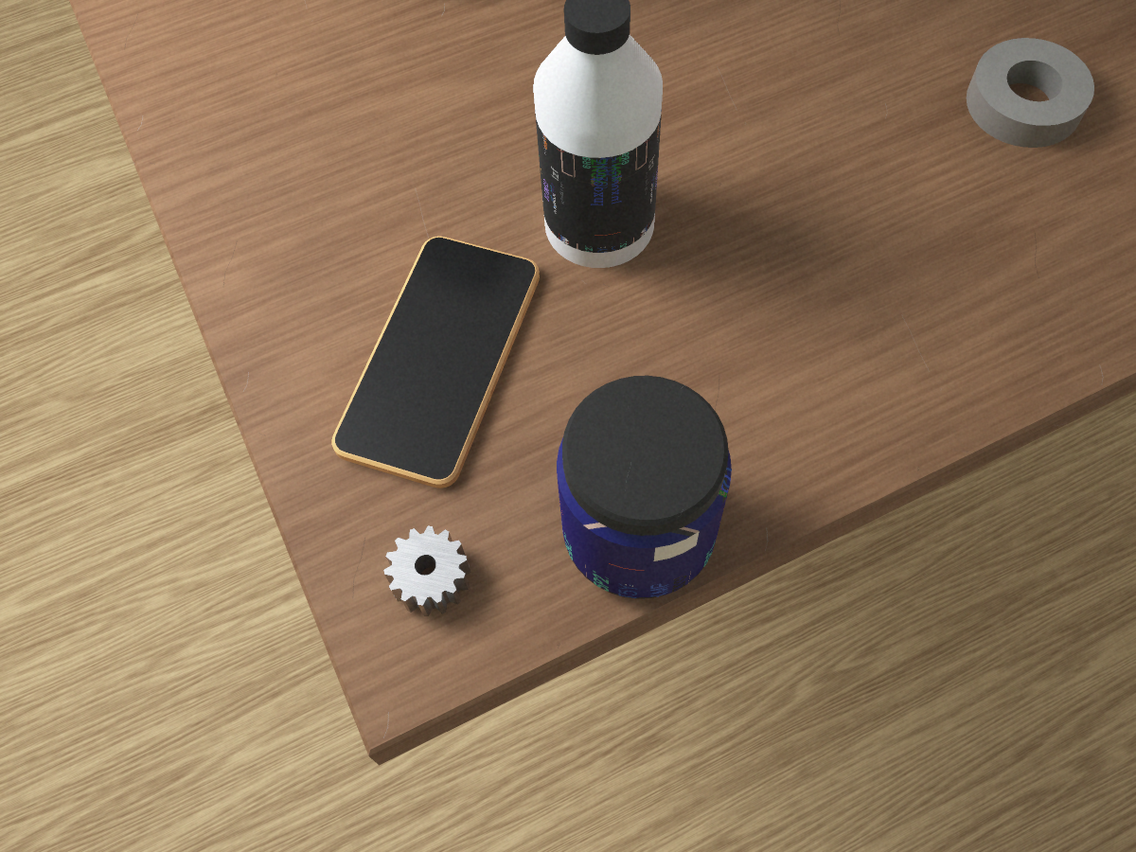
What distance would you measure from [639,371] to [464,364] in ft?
0.309

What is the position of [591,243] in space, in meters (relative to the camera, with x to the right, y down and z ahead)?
(0.013, -0.100, 0.602)

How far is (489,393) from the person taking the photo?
0.582 m

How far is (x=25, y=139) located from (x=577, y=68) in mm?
1386

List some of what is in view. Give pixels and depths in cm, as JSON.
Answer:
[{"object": "gear", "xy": [424, 558], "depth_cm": 53.5}]

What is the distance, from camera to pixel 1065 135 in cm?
64.9

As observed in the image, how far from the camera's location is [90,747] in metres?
1.222

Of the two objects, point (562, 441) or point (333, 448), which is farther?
point (333, 448)

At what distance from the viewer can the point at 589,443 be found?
46.7cm

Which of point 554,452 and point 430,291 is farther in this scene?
point 430,291

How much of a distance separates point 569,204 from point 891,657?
0.842 m

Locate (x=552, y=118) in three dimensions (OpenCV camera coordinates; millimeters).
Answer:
(-7, -147, 528)

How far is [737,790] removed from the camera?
117.9cm

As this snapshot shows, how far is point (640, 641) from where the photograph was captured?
4.116 ft

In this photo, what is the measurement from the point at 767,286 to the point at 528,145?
0.170 metres

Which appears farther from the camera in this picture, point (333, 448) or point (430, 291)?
point (430, 291)

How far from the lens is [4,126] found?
63.98 inches

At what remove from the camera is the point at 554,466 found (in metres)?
0.570
